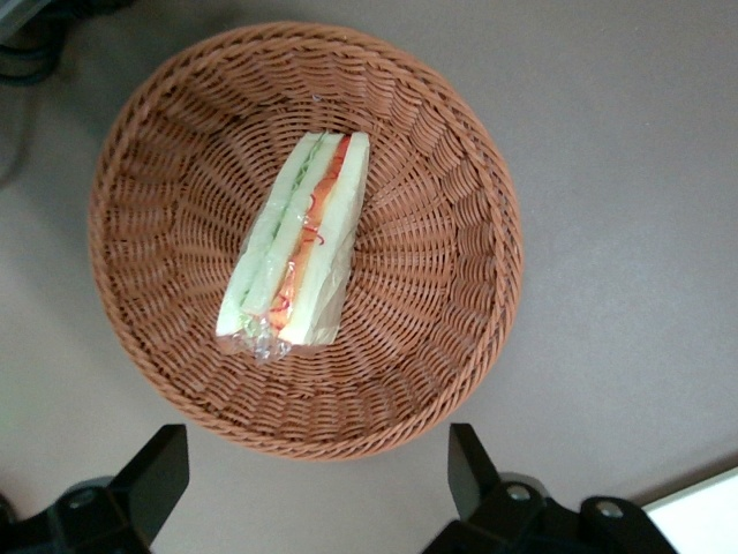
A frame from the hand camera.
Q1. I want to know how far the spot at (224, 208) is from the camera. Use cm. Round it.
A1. It's 33 cm away.

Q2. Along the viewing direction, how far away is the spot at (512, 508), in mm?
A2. Roughly 99 mm.

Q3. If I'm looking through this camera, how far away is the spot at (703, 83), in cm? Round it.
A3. Its depth is about 29 cm.

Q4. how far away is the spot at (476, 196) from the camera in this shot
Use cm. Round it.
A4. 28 cm or so.

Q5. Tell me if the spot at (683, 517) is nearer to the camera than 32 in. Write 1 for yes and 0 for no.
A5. 1

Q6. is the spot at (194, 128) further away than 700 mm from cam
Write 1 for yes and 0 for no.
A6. 0

